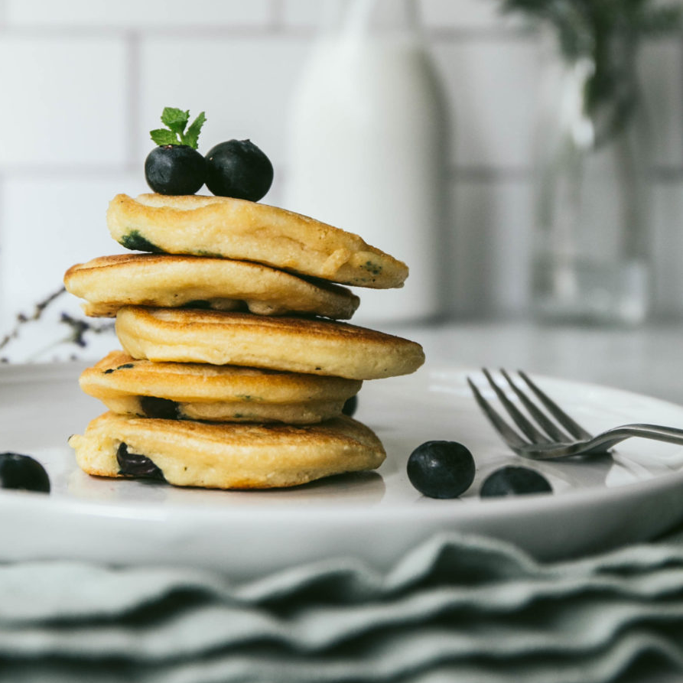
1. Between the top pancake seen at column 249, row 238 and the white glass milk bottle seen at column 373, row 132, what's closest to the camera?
top pancake
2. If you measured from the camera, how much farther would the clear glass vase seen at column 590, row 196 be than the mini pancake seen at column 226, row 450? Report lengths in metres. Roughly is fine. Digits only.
0.39
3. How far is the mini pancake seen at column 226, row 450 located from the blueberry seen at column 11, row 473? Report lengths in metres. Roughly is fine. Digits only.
0.05
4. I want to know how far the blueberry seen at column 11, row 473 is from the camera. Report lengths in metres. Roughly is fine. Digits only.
0.41
